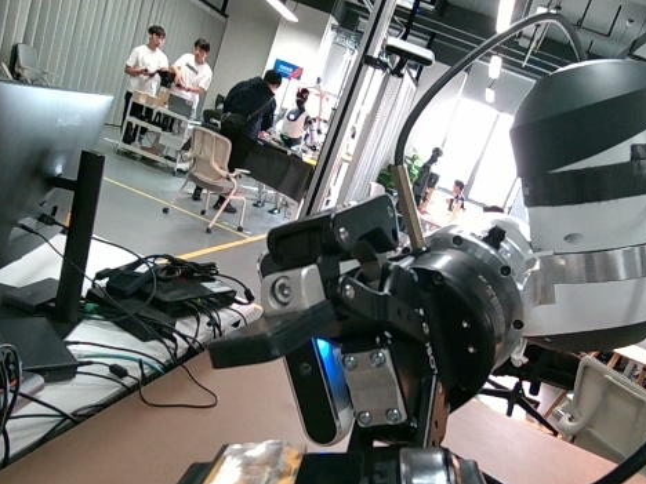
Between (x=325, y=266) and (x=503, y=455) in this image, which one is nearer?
(x=325, y=266)

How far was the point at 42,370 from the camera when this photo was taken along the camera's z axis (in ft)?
2.866

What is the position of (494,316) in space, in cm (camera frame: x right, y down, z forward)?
(9.4, 4.1, 28.5)

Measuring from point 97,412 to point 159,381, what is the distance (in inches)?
5.54

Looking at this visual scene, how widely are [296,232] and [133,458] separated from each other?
0.639 meters

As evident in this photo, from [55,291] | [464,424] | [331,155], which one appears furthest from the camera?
[331,155]

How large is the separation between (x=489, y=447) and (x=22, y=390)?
947 millimetres

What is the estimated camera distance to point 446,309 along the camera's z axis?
280 mm

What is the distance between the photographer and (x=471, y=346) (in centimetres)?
27.8

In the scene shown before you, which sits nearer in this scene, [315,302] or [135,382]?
[315,302]

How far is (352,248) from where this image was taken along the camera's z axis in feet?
0.865

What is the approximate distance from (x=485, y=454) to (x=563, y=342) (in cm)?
94.2

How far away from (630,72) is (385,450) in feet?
0.869

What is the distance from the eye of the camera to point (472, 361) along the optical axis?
279mm

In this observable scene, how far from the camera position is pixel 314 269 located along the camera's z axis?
0.795 ft

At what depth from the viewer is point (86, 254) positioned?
1067 millimetres

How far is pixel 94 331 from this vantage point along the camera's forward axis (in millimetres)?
1061

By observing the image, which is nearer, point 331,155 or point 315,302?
point 315,302

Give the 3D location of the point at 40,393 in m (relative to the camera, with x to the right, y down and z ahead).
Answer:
(-0.424, 0.230, 0.824)

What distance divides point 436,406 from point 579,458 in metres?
1.291

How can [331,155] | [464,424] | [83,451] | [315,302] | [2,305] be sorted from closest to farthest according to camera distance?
1. [315,302]
2. [83,451]
3. [2,305]
4. [464,424]
5. [331,155]

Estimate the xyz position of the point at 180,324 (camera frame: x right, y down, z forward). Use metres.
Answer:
(-0.316, 0.186, 1.211)

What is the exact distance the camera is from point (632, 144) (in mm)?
289
